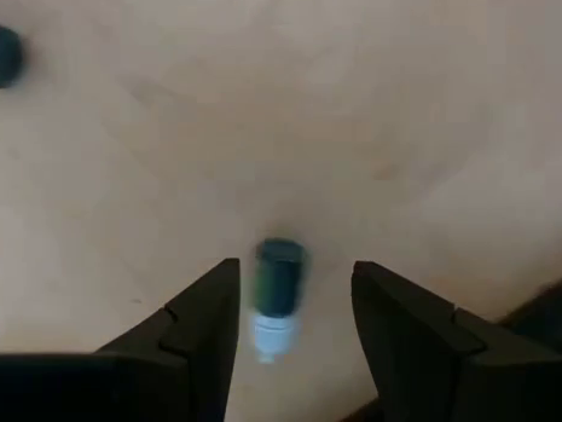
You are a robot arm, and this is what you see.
Teleop here, how wide is the small dark-and-white bottle so I can set the jaws? Give it in cm. Reply in plain English.
=> Around 1.8 centimetres, I'd say.
the depth at the small dark-and-white bottle? Give it in cm. Reply in plain English.
=> Depth: 15.0 centimetres.
